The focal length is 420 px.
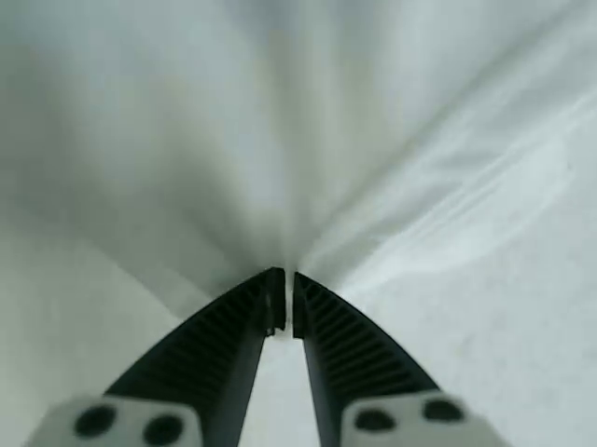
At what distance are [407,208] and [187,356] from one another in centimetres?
8.7

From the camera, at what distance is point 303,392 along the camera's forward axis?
0.18 meters

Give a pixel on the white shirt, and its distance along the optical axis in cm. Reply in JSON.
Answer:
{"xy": [392, 140], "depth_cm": 13.5}

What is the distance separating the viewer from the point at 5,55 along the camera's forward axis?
0.13 metres

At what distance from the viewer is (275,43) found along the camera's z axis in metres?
0.12

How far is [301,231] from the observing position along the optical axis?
15.0 centimetres

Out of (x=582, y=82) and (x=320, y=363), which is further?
(x=582, y=82)

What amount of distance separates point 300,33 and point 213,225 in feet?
0.23

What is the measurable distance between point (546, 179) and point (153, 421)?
0.13 m

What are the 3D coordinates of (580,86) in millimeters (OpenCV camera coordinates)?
(82, -41, 127)

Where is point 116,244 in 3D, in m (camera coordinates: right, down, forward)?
(-0.070, 0.008, 0.153)

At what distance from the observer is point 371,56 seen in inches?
4.90

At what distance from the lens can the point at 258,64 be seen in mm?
126

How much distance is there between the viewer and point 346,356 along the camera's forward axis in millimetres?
95

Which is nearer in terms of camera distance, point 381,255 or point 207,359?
point 207,359

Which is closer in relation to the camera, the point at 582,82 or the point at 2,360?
the point at 582,82

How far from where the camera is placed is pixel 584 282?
0.507ft

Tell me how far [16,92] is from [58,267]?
64 mm
